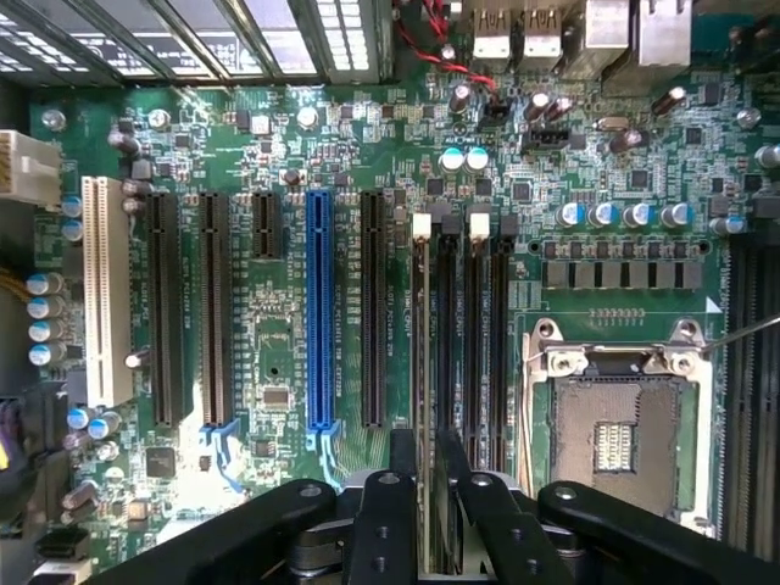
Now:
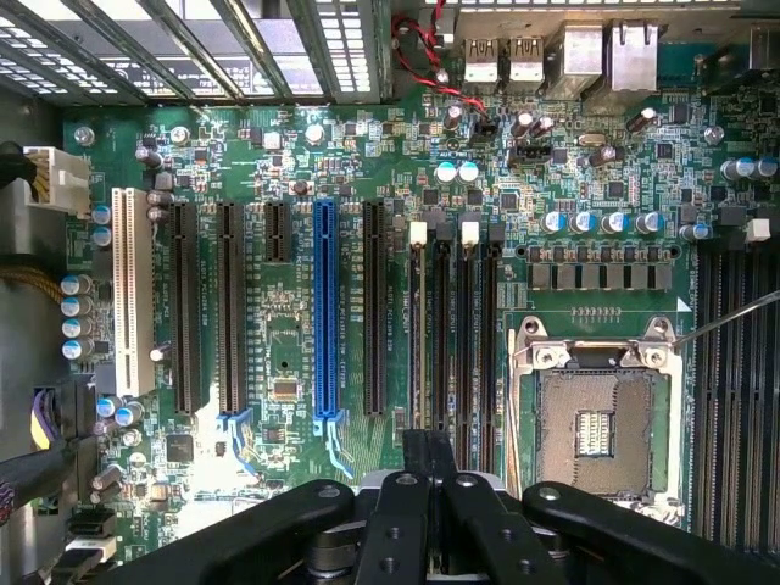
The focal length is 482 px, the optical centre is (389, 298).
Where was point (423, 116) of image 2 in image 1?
[427, 97]
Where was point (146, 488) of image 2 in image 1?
[124, 506]
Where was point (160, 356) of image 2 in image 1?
[136, 362]
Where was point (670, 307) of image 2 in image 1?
[699, 308]
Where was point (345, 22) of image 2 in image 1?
out of view
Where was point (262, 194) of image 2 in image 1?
[250, 184]
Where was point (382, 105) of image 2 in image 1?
[381, 85]
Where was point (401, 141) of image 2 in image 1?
[403, 126]
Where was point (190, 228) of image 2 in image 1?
[170, 221]
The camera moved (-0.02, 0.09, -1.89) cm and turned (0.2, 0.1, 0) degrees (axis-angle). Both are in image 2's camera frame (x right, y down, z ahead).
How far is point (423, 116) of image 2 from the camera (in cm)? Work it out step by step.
In image 1: (427, 97)
Lens distortion: small
With the camera's turn undone = (427, 97) rotated by (-0.2, -0.1, 0) degrees = (426, 99)
Parallax in y = 99 - 116 = -17 px
Pixels from centre = 99 - 298 = -199 px
Depth = (focal length · move down - pixels from centre · move ahead) / parallax = (482 · 0.09 - (-199) · (-1.89)) / (-17) = (43.38 - 376.11) / (-17) = -332.73 / (-17) = 19.6 cm
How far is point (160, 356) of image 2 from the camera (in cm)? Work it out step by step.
In image 1: (136, 362)
Lens distortion: small
With the camera's turn undone = (136, 362) rotated by (-0.2, -0.1, 0) degrees = (135, 364)
Parallax in x = 135 - 160 = -25 px
Pixels from centre = 135 - 389 = -254 px
Depth = (focal length · move right - pixels from centre · move ahead) / parallax = (482 · (-0.02) - (-254) · (-1.89)) / (-25) = (-9.64 - 480.06) / (-25) = -489.7 / (-25) = 19.6 cm
